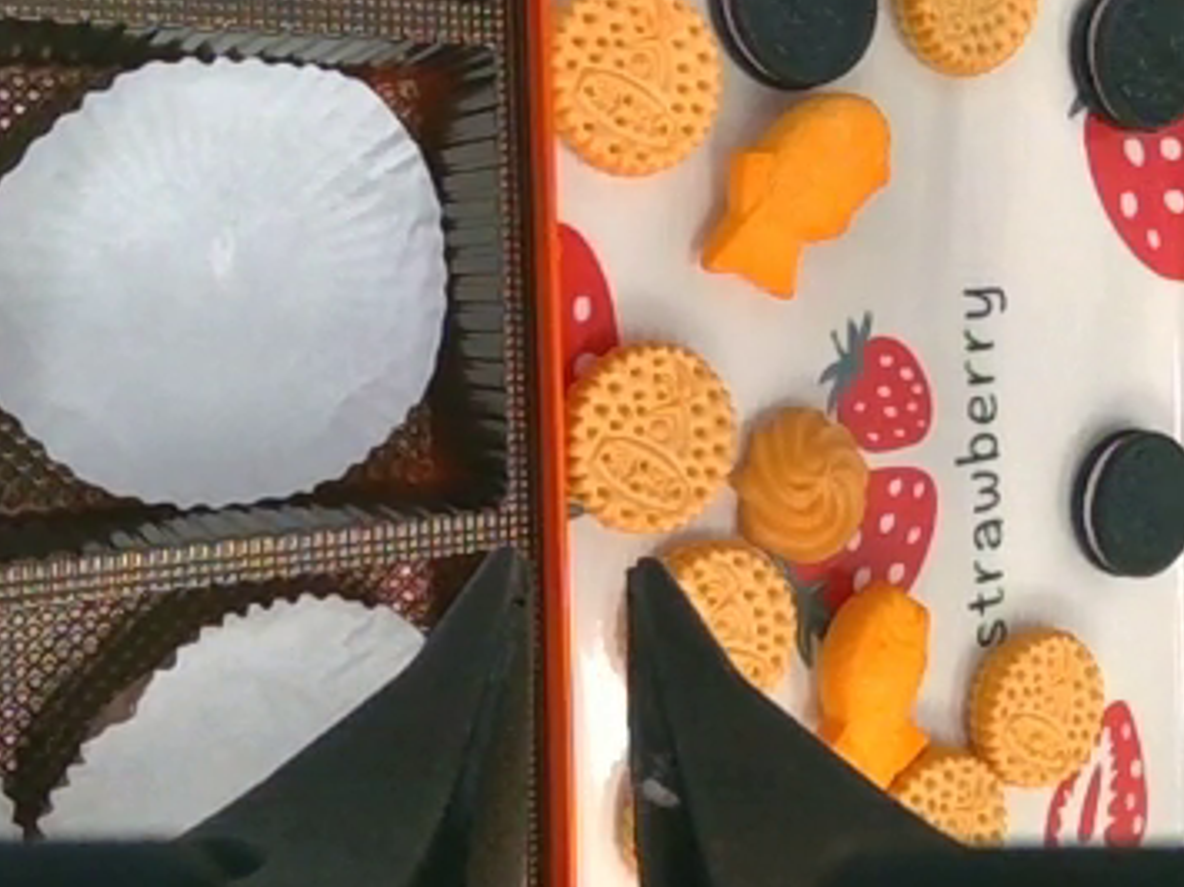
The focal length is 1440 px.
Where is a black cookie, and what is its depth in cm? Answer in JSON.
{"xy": [1132, 495], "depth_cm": 43.8}
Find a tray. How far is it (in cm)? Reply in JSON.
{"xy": [1, 581], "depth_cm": 25.6}
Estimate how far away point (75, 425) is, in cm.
28.9
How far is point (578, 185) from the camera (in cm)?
34.9
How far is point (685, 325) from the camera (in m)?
0.367
